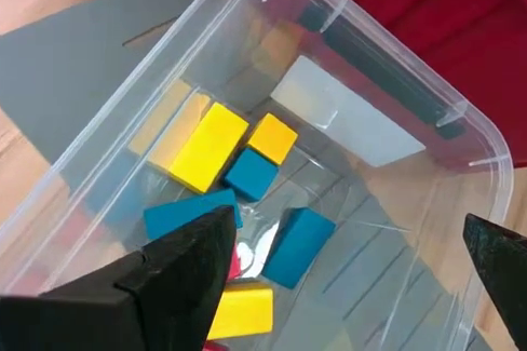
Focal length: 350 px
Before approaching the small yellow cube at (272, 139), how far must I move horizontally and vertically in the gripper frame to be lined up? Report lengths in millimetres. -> Left: 45 mm, then down: 25 mm
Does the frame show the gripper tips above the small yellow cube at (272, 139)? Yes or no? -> No
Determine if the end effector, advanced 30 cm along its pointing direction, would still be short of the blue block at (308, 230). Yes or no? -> No
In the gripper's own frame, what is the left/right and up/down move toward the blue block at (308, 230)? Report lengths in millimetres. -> Left: 17 mm, then down: 102 mm
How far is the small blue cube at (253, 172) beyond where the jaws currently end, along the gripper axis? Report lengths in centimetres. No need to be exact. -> 15 cm
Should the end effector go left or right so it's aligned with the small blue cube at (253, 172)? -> Left
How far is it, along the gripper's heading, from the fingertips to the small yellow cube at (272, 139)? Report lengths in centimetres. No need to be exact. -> 17 cm
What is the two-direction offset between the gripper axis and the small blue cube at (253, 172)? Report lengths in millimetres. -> Left: 58 mm, then down: 45 mm
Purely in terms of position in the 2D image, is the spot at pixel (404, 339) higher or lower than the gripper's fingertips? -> Lower
